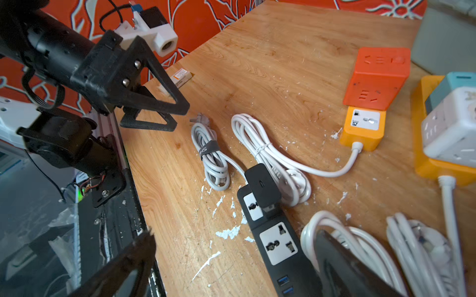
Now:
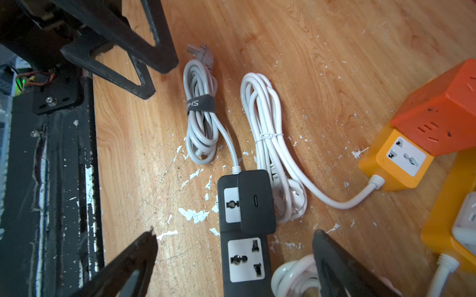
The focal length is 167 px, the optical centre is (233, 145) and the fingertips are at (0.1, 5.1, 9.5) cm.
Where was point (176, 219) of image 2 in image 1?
[215, 242]
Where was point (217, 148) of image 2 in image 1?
[230, 175]
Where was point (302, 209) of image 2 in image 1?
[308, 189]
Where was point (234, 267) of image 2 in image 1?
[271, 253]
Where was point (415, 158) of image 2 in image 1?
[373, 117]
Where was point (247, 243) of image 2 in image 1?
[274, 229]
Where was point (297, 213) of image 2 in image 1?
[305, 193]
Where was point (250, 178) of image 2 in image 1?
[253, 172]
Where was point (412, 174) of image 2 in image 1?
[376, 129]
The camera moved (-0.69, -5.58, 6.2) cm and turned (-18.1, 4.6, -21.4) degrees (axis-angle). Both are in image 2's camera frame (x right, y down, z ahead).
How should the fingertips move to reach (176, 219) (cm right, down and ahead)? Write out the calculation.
Same point in image 1: (215, 242)
Lens distortion: small
With the camera's turn undone = (215, 242) rotated by (18.1, -4.6, 21.4) degrees = (182, 169)
Parallax in y = 169 - 219 = -50 px
Pixels from centre = 169 - 145 = 24 px
Depth = (focal length · move down - pixels from centre · move ahead) / parallax = (167 · (-5.58) - 24 · 6.2) / (-50) = (-931.86 - 148.8) / (-50) = -1080.66 / (-50) = 21.6 cm
Right of the camera ≈ -7.4 cm
Down from the camera ≈ 8.9 cm
Offset = (right, down, depth) - fingertips = (-7.4, 8.9, 21.6) - (0.1, 5.1, 9.5) = (-7.5, 3.8, 12.1) cm
Between the fingers? no
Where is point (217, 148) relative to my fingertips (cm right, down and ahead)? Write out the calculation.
Same point in image 1: (230, 175)
Lens distortion: small
With the camera's turn undone = (230, 175) rotated by (18.1, -4.6, 21.4) degrees = (216, 117)
Parallax in y = 117 - 148 = -31 px
Pixels from centre = 117 - 145 = -28 px
Depth = (focal length · move down - pixels from centre · move ahead) / parallax = (167 · (-5.58) - (-28) · 6.2) / (-31) = (-931.86 - (-173.6)) / (-31) = -758.26 / (-31) = 24.5 cm
Right of the camera = (x - centre x) · depth / focal length = (217 - 233) · 24.5 / 167 = -2.3 cm
Down from the camera = (y - centre y) · depth / focal length = (148 - 145) · 24.5 / 167 = 0.4 cm
Offset = (right, down, depth) - fingertips = (-2.3, 0.4, 24.5) - (0.1, 5.1, 9.5) = (-2.4, -4.7, 15.0) cm
Between the fingers? no
